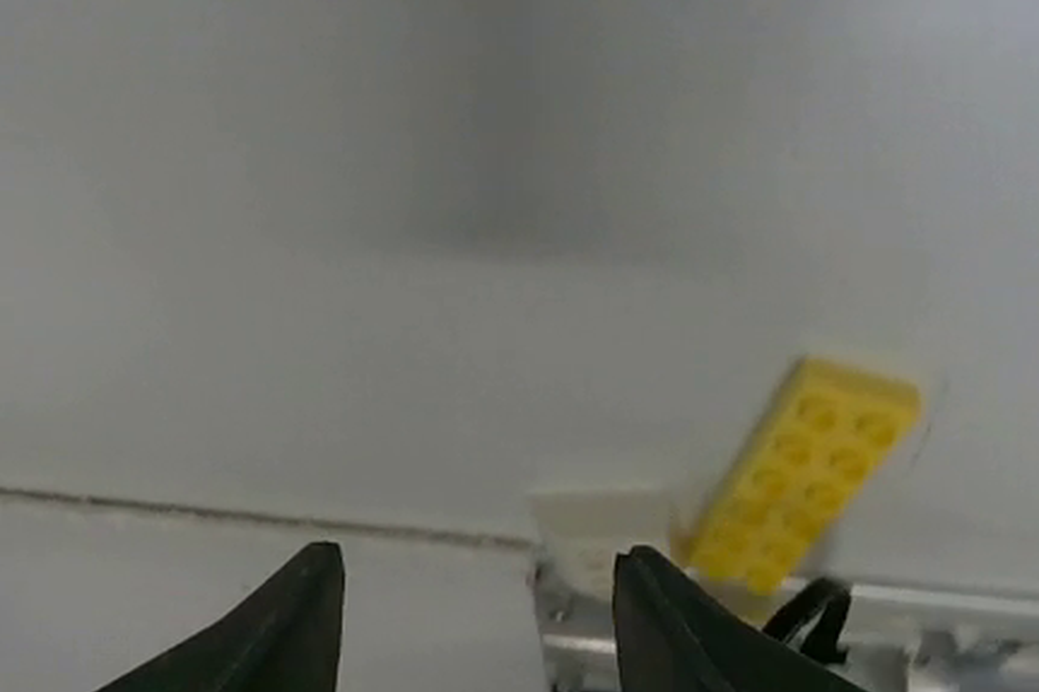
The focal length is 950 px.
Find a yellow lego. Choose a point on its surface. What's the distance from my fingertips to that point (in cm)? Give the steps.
Where the fingertips would meet: pixel (477, 552), depth ≈ 14.9 cm
Yellow lego: pixel (832, 425), depth ≈ 25.0 cm
Forward = object depth − fingertip depth = 25.0 − 14.9 = 10.1 cm
Right of the fingertips ≈ 9.2 cm
Down from the fingertips ≈ -1.9 cm
Total distance = √(forward² + right² + down²) = √(10.1² + 9.2² + (-1.9)²) = 13.8 cm
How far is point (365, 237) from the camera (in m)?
0.246
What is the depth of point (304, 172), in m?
0.234
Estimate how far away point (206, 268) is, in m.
0.266
